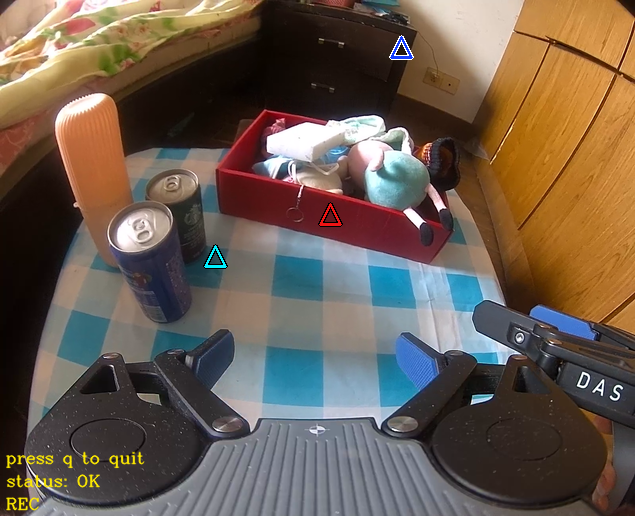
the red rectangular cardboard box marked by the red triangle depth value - 33.6 cm
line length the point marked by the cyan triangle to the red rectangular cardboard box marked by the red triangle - 13.9 cm
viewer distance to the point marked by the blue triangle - 77.3 cm
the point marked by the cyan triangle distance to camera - 32.2 cm
